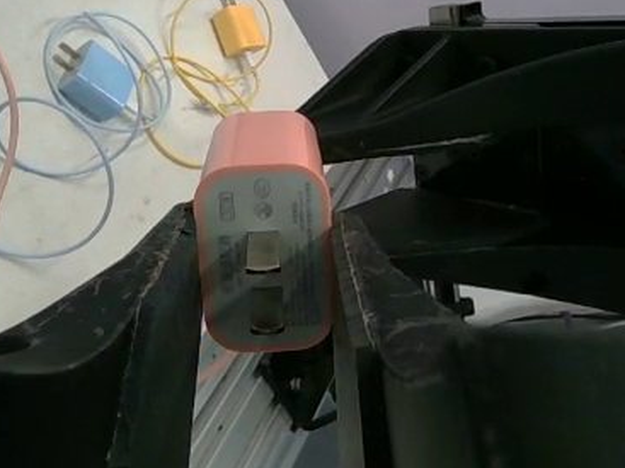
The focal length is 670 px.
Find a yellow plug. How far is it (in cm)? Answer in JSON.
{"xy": [235, 28], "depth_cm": 62.6}
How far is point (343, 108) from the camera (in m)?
0.200
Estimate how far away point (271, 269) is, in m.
0.134
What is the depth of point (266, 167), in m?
0.133
